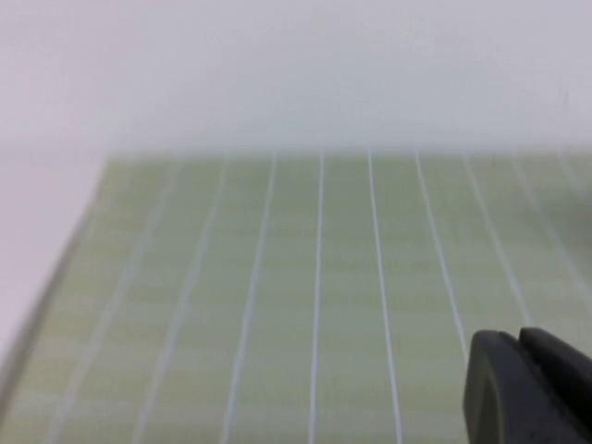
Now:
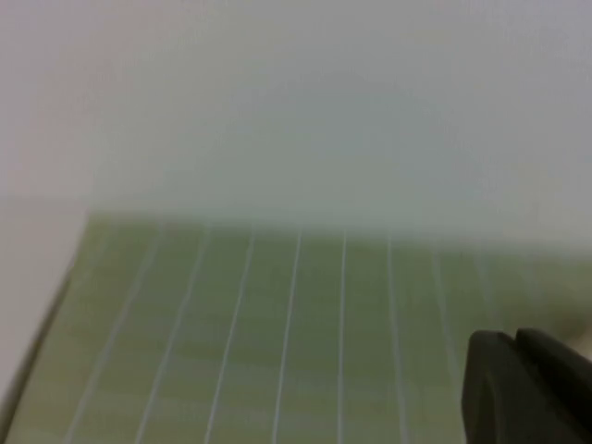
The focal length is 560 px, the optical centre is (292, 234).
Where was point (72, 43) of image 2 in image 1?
out of view
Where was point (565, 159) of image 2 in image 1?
out of view
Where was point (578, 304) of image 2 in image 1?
out of view
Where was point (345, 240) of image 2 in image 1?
[370, 155]
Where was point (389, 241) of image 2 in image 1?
[416, 152]
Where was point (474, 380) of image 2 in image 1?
on the gripper
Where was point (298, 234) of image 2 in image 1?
[320, 155]
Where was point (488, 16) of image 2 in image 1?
out of view
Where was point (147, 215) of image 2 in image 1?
[165, 152]
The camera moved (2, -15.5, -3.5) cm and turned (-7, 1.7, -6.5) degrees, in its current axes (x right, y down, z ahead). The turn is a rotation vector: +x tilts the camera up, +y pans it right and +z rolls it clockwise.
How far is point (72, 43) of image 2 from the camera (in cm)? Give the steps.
In image 1: out of view, so can't triangulate
Estimated depth: about 50.0 cm
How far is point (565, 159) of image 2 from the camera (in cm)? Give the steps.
In image 1: out of view, so can't triangulate
Estimated depth: about 54.8 cm
